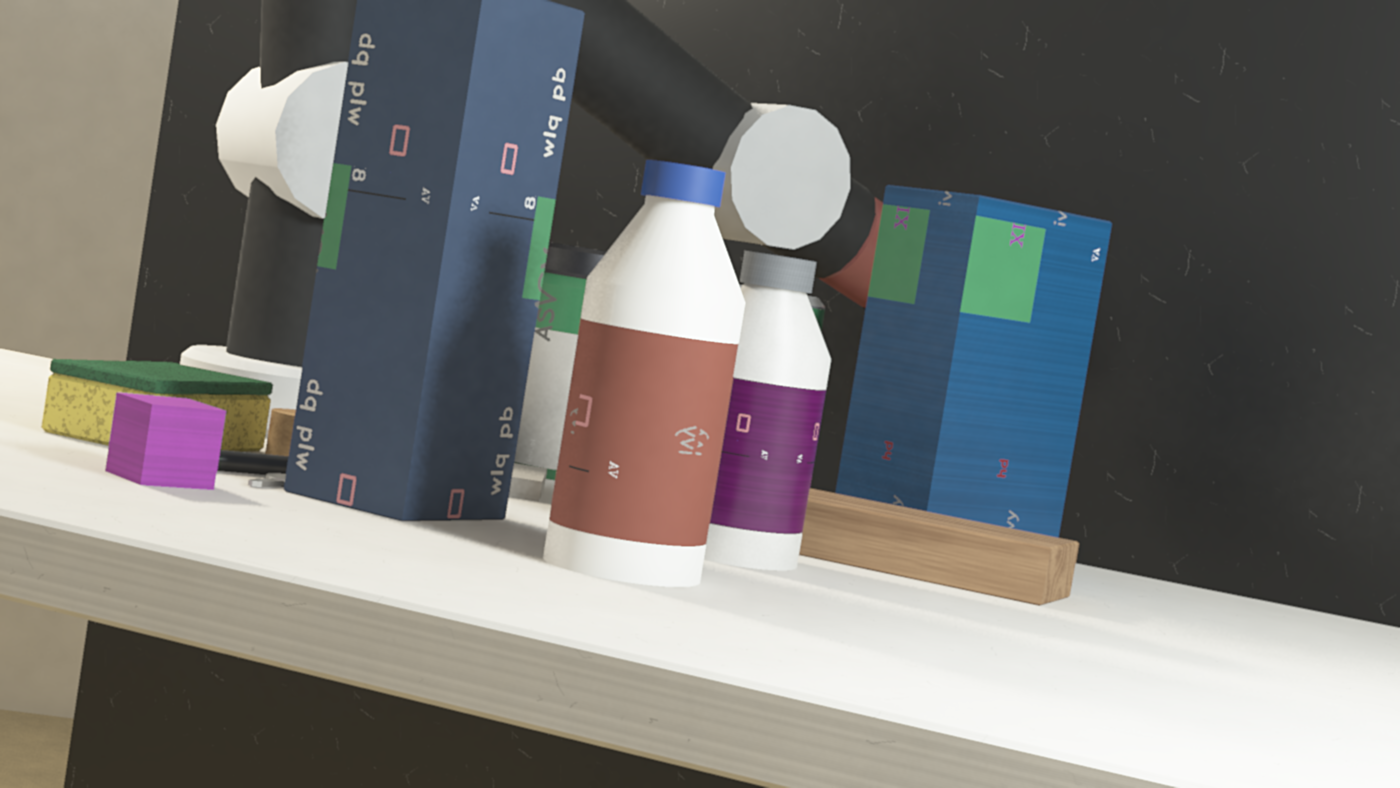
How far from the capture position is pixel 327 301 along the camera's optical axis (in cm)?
95.0

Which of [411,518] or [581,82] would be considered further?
[581,82]

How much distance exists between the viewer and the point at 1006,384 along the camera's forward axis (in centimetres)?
108.2

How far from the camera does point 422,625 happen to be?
0.74m

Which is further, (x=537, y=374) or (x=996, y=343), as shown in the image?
(x=537, y=374)

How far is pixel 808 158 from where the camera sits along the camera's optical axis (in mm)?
1299

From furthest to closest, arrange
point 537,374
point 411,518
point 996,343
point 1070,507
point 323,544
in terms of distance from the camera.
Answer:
point 1070,507, point 537,374, point 996,343, point 411,518, point 323,544

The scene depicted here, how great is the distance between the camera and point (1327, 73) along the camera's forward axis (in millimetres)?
1461

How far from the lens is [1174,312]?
1495 millimetres

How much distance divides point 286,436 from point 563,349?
16.7cm

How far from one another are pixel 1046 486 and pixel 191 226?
865 mm

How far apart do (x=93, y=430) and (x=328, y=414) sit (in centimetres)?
13.3

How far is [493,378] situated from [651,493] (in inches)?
5.04

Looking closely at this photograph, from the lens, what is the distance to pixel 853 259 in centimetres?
134.6

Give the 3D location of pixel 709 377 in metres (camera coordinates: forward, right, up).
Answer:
(0.864, 0.003, 0.006)

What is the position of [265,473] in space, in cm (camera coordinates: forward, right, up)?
(100.2, -18.5, -3.4)

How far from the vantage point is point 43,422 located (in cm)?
102.9

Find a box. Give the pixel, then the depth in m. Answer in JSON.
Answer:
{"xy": [433, 256], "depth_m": 0.922}
